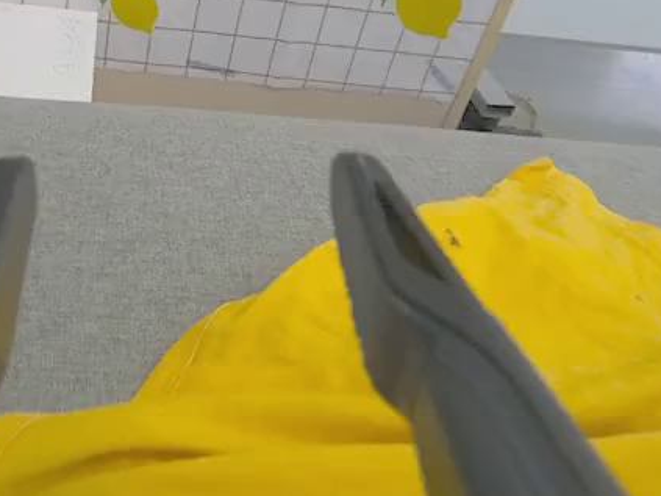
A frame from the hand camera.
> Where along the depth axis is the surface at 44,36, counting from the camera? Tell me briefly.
Roughly 72.4 centimetres from the viewpoint.
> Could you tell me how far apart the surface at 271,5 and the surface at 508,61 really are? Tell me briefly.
Estimated: 50.3 centimetres.
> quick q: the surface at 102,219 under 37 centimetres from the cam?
Yes
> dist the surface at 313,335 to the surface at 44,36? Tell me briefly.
roughly 60.5 centimetres
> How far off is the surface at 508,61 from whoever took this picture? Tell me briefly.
Maybe 120.6 centimetres.
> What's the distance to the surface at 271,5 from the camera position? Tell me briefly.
Close to 82.5 centimetres.
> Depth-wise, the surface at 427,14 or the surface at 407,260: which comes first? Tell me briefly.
Pretty sure it's the surface at 407,260.
